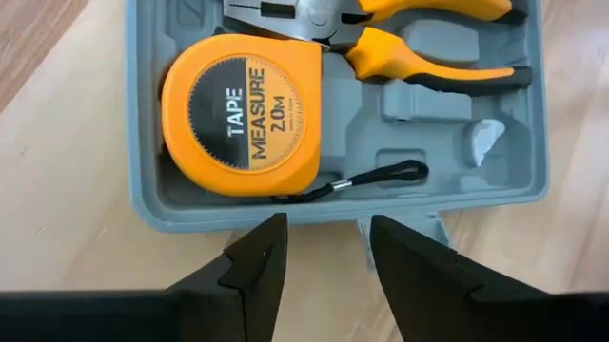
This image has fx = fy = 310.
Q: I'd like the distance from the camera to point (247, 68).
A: approximately 0.111 metres
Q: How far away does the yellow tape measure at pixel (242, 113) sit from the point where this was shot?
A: approximately 0.110 metres
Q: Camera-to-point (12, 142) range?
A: approximately 0.109 metres
